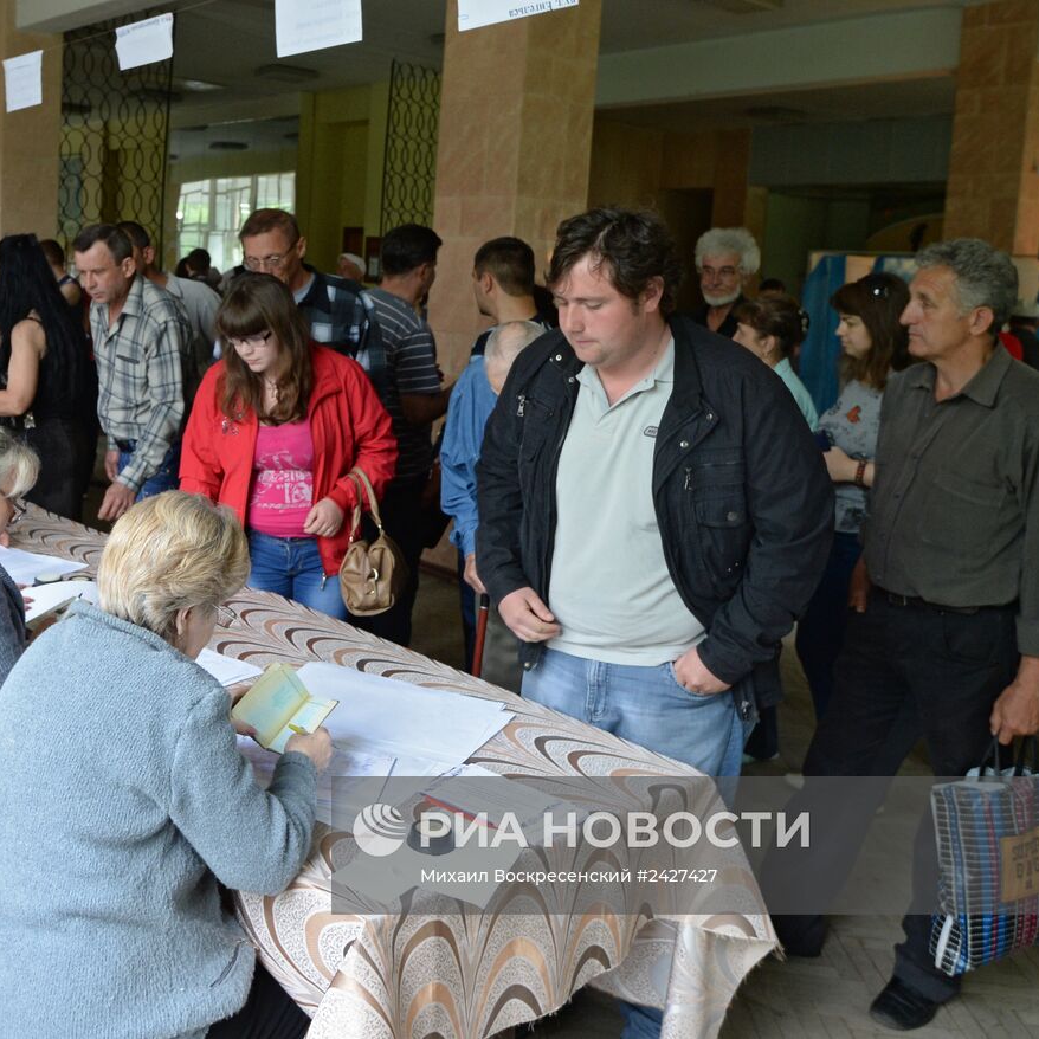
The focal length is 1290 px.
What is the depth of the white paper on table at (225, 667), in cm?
247.5
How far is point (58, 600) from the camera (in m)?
2.799
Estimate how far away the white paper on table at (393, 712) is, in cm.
222.7
